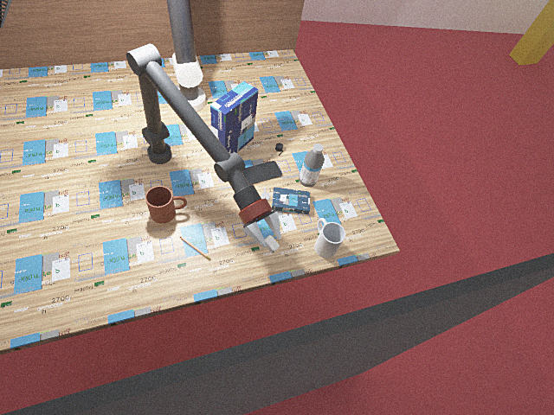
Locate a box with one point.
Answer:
(235, 117)

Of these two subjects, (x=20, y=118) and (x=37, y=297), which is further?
(x=20, y=118)

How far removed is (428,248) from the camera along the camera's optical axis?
6.616ft

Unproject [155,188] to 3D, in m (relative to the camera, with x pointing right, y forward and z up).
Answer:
(-0.346, 1.023, 0.053)

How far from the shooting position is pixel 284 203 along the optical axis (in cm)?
112.4

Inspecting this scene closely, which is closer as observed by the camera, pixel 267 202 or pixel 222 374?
pixel 222 374

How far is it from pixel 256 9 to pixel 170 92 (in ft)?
2.493

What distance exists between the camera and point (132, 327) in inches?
62.50

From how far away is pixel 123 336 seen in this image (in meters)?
1.562

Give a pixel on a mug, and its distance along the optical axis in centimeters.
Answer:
[161, 199], 107.2 centimeters

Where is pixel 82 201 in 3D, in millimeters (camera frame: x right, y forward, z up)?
(-574, 1063, 19)

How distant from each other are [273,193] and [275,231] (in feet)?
0.817

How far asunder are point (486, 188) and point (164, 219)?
2.127 metres

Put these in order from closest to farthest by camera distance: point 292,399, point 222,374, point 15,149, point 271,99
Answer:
1. point 222,374
2. point 15,149
3. point 271,99
4. point 292,399

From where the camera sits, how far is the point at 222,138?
1.123 m

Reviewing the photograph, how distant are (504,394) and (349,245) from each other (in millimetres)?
1222

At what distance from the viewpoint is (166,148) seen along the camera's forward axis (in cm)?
116.9

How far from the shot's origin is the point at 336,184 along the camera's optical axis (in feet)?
4.013

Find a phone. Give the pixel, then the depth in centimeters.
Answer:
(262, 172), 120.0 centimeters

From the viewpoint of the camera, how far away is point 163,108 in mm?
1314
